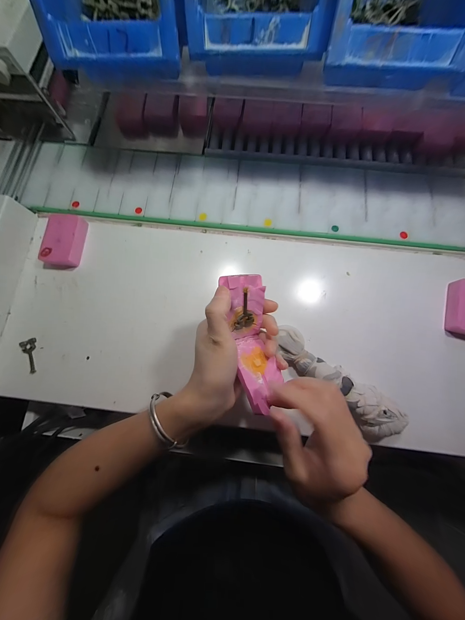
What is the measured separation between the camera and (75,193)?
0.32 metres

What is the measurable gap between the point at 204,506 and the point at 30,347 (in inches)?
12.98

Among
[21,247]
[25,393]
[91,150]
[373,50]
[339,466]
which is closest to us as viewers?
[339,466]

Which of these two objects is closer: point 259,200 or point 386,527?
point 386,527

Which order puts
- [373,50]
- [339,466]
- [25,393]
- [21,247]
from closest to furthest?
[339,466] → [373,50] → [25,393] → [21,247]

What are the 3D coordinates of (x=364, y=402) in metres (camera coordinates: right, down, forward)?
(0.141, 0.099, 0.225)

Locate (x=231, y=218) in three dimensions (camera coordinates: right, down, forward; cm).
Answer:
(-0.2, -13.3, 30.4)

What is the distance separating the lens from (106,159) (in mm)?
330

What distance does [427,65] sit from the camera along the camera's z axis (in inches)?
7.26

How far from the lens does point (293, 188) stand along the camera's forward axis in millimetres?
312

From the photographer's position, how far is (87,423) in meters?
0.31

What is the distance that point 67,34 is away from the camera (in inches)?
7.41

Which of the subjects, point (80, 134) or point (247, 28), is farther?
point (80, 134)

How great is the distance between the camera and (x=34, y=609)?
0.15m

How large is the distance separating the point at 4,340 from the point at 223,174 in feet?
1.26

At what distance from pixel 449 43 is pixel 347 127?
0.16 metres

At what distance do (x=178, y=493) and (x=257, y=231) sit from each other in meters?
0.43

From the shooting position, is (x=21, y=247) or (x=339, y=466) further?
(x=21, y=247)

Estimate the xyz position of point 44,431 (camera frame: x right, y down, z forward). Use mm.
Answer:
(-267, 172, 298)

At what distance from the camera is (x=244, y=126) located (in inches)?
13.38

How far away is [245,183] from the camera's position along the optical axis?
0.32 metres

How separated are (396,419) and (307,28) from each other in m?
0.38

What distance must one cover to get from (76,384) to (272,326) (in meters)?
0.26
